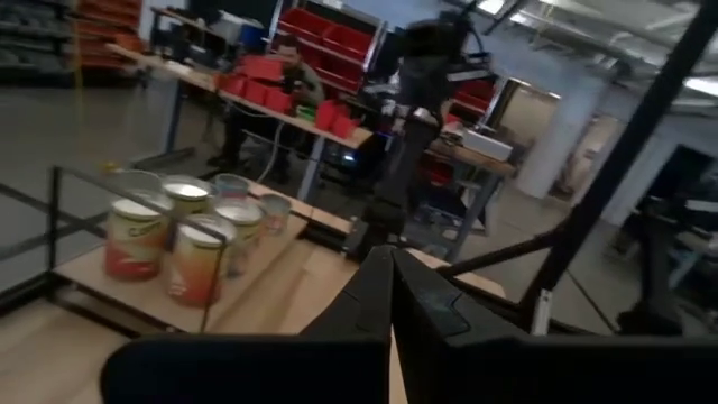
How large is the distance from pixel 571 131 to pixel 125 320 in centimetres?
572.4

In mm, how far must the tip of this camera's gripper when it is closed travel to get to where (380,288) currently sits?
33

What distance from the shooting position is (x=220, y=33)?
400.9 cm

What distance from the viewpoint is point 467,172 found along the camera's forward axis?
257.2cm

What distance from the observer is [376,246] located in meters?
0.820

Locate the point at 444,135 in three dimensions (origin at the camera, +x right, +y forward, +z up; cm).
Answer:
(57.5, 250.3, 48.6)

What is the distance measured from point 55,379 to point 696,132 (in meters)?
6.417

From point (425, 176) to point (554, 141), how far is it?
278.3 centimetres

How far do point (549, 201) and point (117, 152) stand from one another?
5.377 metres

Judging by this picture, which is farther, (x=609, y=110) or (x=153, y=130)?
(x=609, y=110)

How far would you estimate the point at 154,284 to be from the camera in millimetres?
462

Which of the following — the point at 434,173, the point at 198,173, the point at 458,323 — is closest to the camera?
the point at 458,323

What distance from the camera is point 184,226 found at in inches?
17.04

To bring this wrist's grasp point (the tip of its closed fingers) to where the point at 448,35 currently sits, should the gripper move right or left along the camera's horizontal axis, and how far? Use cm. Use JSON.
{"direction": "right", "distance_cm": 11.7}

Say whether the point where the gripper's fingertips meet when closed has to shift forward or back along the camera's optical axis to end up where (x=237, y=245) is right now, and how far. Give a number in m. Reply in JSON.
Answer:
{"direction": "forward", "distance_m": 0.390}

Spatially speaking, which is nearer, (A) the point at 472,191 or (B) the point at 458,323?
(B) the point at 458,323

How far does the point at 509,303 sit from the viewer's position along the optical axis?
847 mm

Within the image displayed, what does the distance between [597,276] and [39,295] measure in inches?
198.51

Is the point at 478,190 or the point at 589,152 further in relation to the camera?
the point at 589,152

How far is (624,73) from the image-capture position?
15.641 ft

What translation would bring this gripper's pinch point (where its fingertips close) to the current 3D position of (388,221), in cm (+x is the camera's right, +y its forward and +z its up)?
(4.9, 67.2, -1.5)

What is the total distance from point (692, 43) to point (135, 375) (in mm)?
849

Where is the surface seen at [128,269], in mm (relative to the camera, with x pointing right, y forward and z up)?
(-285, 442, -79)

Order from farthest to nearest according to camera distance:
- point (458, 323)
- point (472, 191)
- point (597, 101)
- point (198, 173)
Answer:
point (597, 101)
point (198, 173)
point (472, 191)
point (458, 323)

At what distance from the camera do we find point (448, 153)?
227.2cm

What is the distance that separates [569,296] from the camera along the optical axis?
11.133ft

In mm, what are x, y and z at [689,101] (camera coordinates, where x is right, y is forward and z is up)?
(4166, 4566, 1324)
